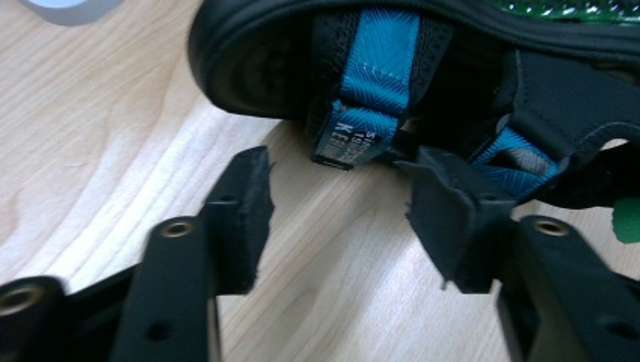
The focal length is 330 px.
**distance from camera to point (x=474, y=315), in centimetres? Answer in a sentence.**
The camera is separated from point (x=474, y=315) by 15.0 cm.

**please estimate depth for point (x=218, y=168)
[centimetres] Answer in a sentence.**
From where the picture was taken, point (x=218, y=168) is about 16.0 cm away.

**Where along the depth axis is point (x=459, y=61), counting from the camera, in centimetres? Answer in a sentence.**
The distance from the camera to point (x=459, y=61) is 12.7 cm.

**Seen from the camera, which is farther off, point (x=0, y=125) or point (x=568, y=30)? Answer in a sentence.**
Between point (x=0, y=125) and point (x=568, y=30), the greater distance from the camera belongs to point (x=0, y=125).

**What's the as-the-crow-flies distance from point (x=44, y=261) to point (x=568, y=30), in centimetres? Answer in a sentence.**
The 3D distance between point (x=44, y=261) and point (x=568, y=30) comes to 22.6 cm.

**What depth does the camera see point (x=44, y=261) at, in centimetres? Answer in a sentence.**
The distance from the camera to point (x=44, y=261) is 14.1 cm.

